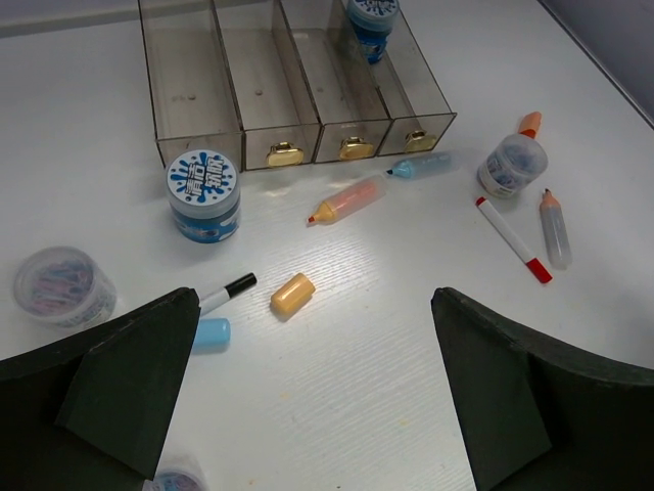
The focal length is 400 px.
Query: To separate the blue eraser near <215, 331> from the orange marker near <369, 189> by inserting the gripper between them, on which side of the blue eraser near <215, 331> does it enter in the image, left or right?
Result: right
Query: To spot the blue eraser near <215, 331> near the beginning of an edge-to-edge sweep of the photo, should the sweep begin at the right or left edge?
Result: left
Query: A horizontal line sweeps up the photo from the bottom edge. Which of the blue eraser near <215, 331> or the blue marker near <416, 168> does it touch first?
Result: the blue eraser
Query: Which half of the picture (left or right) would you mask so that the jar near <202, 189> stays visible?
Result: right
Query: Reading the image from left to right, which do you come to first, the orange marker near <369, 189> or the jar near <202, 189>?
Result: the jar
